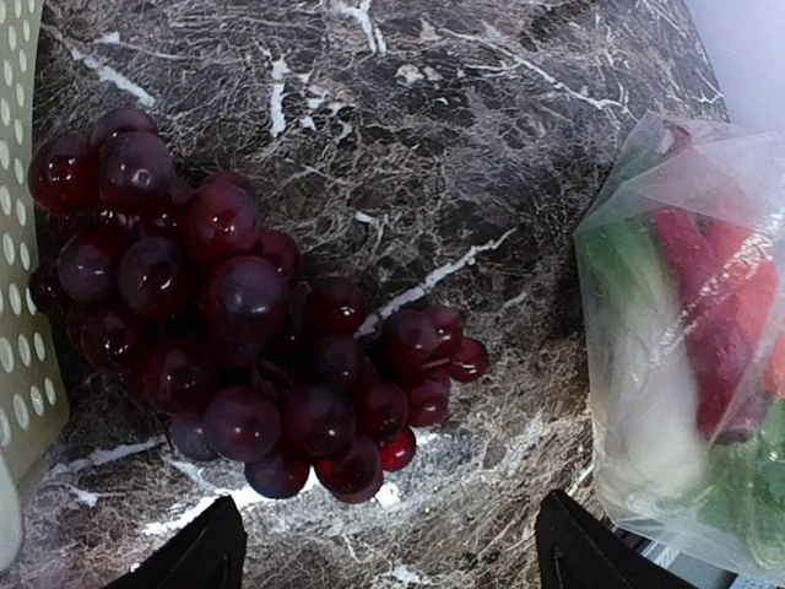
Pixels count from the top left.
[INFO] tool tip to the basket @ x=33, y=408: 0.10 meters
